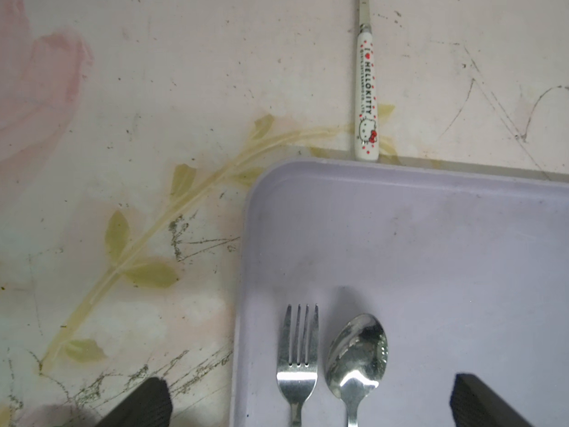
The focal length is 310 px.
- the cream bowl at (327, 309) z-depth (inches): cream bowl not found
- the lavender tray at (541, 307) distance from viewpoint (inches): 7.7
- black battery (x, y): not in frame
